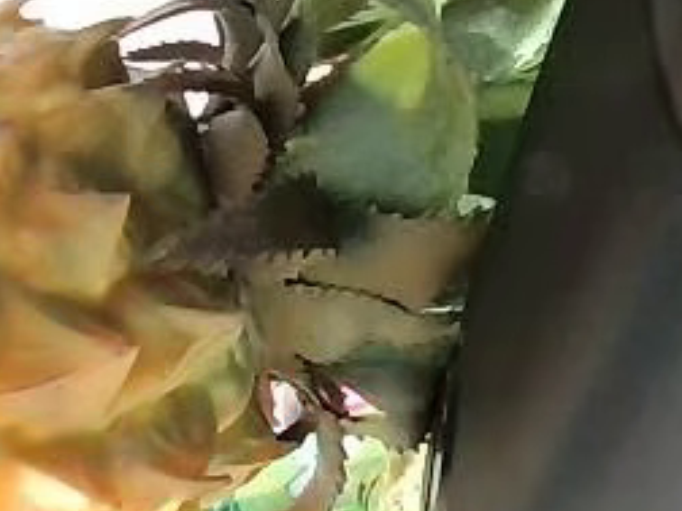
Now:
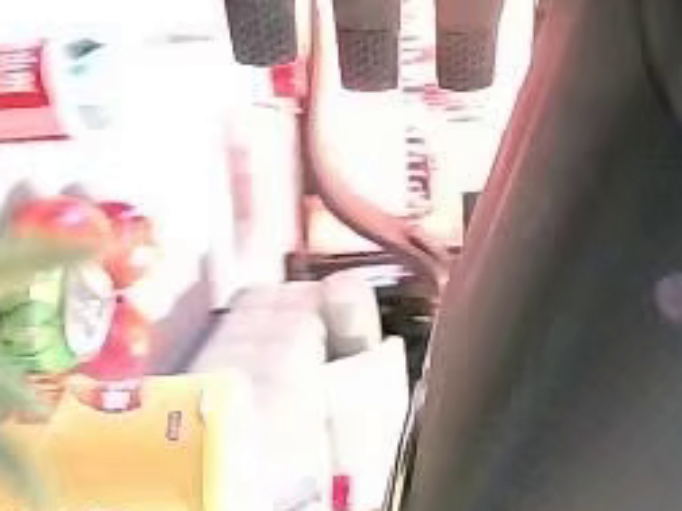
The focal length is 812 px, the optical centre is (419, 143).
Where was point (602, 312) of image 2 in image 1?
on the gripper
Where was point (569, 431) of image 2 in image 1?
on the gripper
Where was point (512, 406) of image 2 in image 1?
on the gripper
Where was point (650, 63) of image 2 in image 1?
on the gripper
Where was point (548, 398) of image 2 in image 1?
on the gripper
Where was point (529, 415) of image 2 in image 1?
on the gripper
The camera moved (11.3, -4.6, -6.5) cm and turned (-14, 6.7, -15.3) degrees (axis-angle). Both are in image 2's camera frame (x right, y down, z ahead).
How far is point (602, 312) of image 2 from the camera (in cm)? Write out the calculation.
Same point in image 1: it moves with the camera, so can't triangulate
Depth: about 6.2 cm
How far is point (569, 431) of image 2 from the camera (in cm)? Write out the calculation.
Same point in image 1: it moves with the camera, so can't triangulate
Depth: about 7.0 cm
